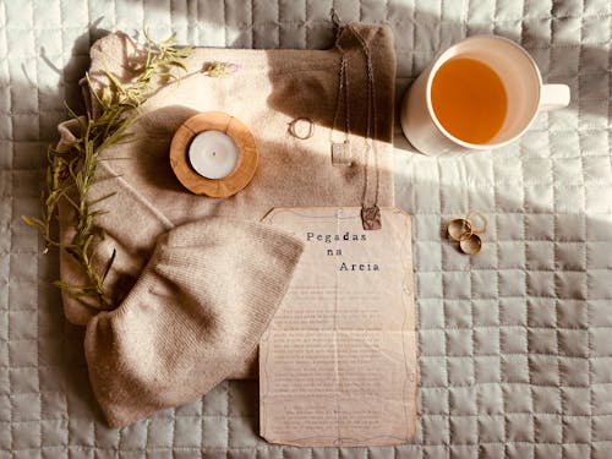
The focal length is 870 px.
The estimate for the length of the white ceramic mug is 12.2 centimetres.
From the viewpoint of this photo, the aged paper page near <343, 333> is 66.6 centimetres away.
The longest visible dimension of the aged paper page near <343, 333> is 18.1 centimetres.
